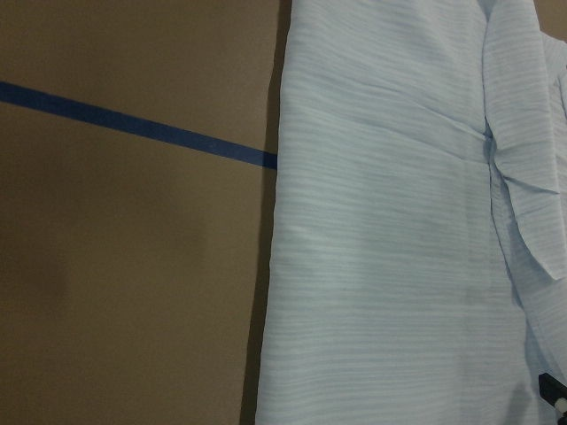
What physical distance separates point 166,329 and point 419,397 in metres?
0.18

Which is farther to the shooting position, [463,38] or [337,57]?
[463,38]

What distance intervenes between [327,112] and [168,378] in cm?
19.0

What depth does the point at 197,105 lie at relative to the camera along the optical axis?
23.9 centimetres

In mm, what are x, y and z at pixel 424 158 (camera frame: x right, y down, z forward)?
(106, -42, 309)

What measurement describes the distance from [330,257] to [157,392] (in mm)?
128

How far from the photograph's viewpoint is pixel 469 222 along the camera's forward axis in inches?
12.74

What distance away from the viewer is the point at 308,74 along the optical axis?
0.27 metres

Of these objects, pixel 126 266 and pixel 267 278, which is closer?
pixel 126 266

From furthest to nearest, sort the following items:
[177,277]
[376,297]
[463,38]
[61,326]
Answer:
[463,38]
[376,297]
[177,277]
[61,326]

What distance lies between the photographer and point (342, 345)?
268mm

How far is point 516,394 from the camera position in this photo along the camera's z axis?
327mm

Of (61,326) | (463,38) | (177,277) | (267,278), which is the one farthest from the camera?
(463,38)

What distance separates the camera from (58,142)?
0.681 ft

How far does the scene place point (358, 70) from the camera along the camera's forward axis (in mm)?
291

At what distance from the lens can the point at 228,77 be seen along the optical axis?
249 millimetres

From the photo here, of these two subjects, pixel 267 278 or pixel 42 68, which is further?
pixel 267 278

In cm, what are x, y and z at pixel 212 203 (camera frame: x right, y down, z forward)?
(-4.2, -0.7, 23.9)

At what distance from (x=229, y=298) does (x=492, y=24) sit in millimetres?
321

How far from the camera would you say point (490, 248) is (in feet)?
1.09

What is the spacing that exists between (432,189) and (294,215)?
4.67 inches

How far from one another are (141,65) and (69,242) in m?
0.10

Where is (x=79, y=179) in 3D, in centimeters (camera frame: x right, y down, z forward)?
(-10.5, -1.8, 21.1)
